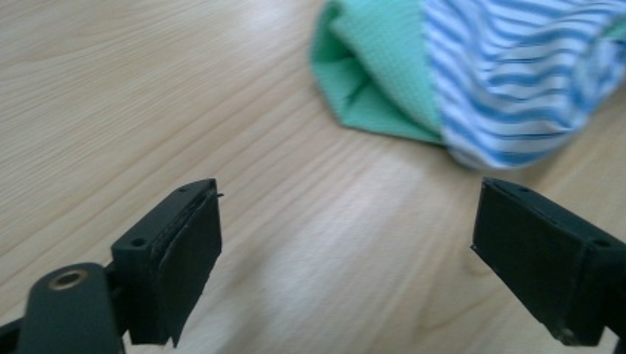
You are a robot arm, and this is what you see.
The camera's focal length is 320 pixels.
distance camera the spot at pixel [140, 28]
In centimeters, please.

18.7

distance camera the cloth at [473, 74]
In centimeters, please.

15.0

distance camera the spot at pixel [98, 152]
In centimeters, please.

14.7

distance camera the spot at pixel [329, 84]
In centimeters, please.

15.1

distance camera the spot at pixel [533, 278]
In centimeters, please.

7.4

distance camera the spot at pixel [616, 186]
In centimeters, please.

13.5

